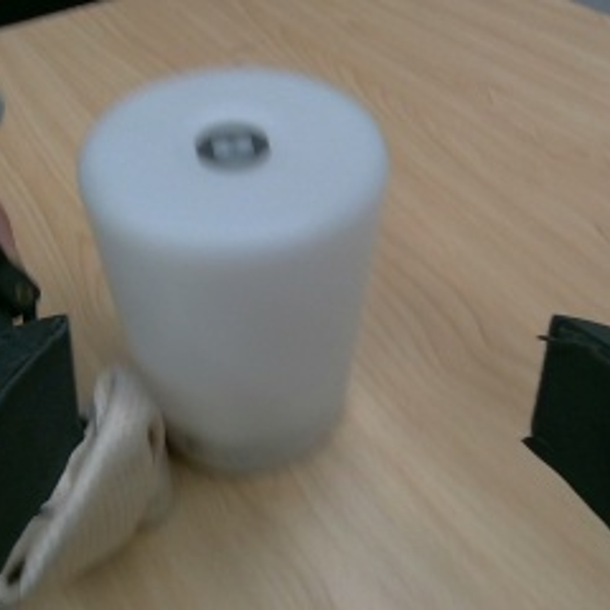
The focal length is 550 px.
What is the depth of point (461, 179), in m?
0.322
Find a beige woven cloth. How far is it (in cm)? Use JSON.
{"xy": [110, 496], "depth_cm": 16.0}
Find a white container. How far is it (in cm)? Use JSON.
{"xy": [235, 156], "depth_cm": 14.2}
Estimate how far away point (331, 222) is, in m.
0.129
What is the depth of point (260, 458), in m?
0.203
